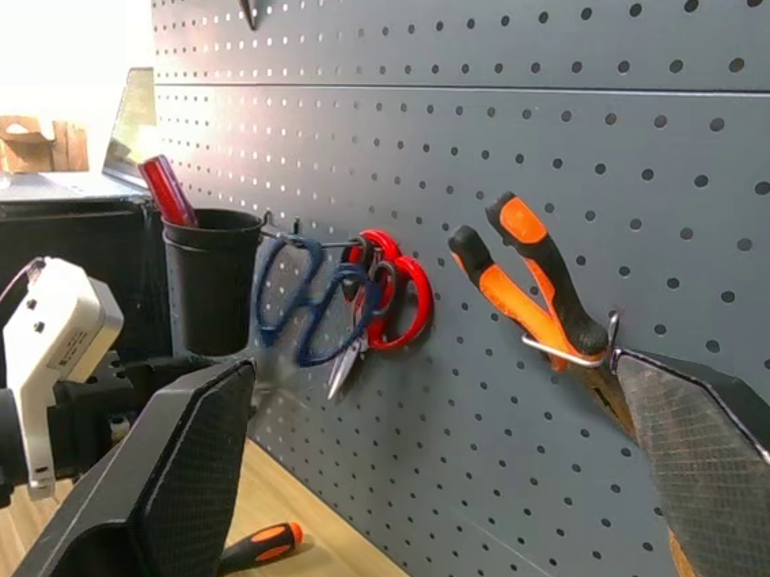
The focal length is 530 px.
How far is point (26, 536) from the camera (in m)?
0.476
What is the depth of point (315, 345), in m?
0.503
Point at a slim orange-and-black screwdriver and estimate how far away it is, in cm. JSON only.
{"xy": [258, 547], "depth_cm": 45.5}
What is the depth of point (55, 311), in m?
0.252
